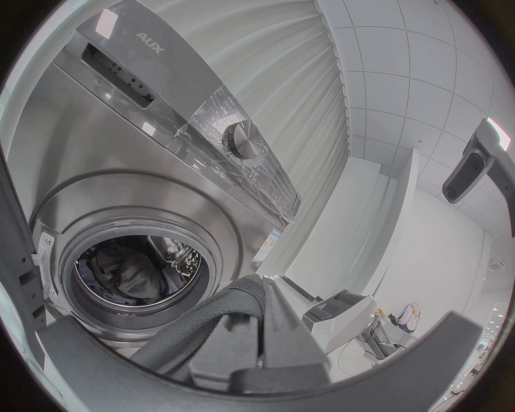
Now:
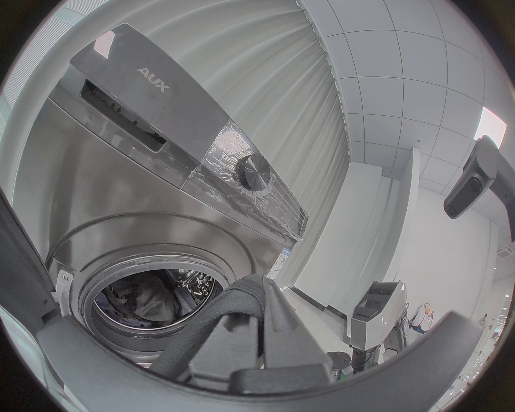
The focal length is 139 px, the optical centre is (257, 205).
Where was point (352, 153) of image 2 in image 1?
[352, 147]
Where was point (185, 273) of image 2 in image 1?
[174, 254]
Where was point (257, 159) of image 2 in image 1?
[248, 126]
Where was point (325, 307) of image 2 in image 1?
[314, 298]
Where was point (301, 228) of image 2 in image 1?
[292, 209]
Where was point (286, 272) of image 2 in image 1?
[277, 260]
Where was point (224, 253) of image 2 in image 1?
[210, 225]
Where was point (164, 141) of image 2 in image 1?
[154, 98]
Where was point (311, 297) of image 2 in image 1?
[301, 287]
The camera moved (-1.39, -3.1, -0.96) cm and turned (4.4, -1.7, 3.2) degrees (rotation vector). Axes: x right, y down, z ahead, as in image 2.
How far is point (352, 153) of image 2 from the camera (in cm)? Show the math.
In image 1: (352, 147)
Lens distortion: too large to triangulate
Depth ≈ 232.7 cm
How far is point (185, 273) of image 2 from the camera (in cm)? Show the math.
In image 1: (174, 254)
Lens distortion: too large to triangulate
Depth ≈ 52.5 cm
